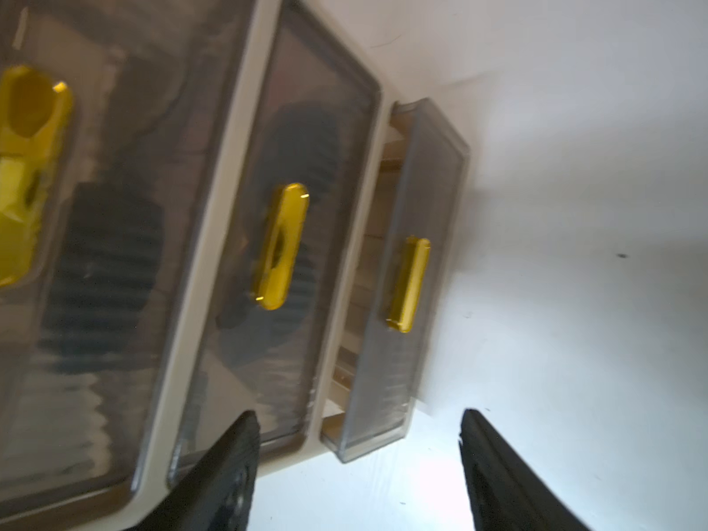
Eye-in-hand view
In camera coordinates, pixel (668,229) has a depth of 14.0 cm.
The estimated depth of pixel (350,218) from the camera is 15.7 cm.
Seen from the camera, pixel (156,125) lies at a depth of 9.9 cm.
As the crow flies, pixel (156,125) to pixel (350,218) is 8.9 cm.
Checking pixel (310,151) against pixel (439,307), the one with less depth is pixel (310,151).
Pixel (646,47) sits 15.6 cm from the camera.
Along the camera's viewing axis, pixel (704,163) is 13.5 cm out.
